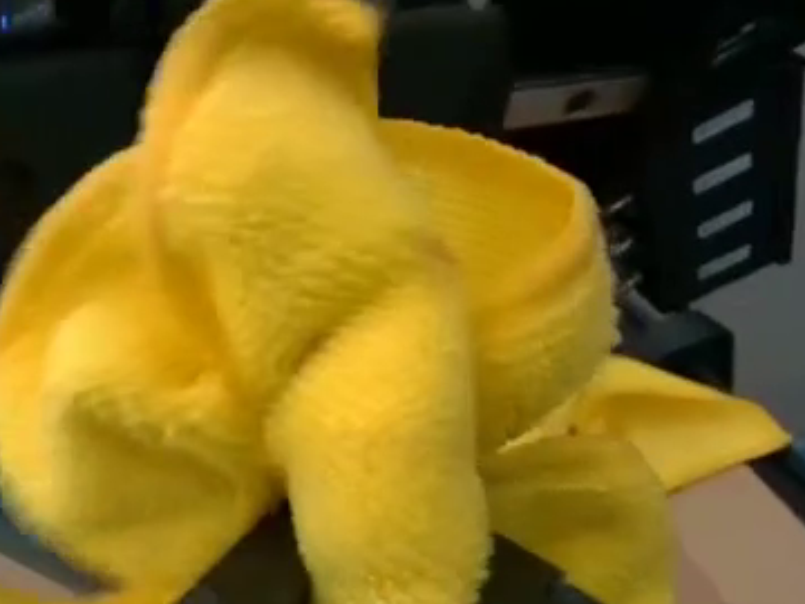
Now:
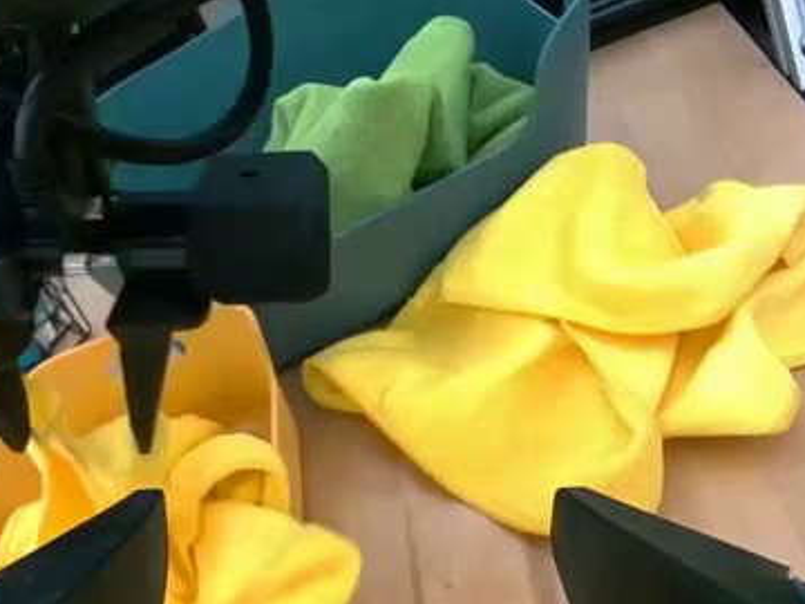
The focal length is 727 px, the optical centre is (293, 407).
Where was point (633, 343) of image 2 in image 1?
hidden
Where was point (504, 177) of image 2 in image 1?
hidden
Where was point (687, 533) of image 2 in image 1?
on the gripper
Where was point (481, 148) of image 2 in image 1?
hidden
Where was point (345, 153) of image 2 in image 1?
hidden
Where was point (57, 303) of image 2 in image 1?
out of view
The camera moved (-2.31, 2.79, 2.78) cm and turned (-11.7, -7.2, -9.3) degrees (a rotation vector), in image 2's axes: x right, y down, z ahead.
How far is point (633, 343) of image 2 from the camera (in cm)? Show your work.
Match in image 1: hidden, so can't triangulate
Depth by eye ≈ 29.8 cm
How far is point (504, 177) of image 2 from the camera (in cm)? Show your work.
Match in image 1: hidden, so can't triangulate
Depth by eye ≈ 33.7 cm
